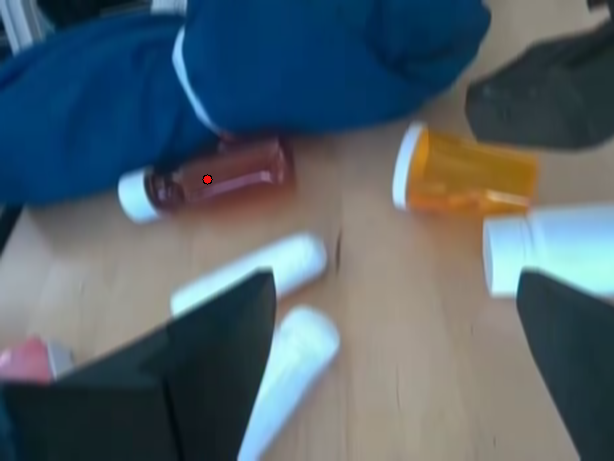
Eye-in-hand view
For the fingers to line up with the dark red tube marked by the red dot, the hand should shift one hundred six millimetres left.
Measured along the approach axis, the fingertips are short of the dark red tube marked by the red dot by one hundred fifty-four millimetres.
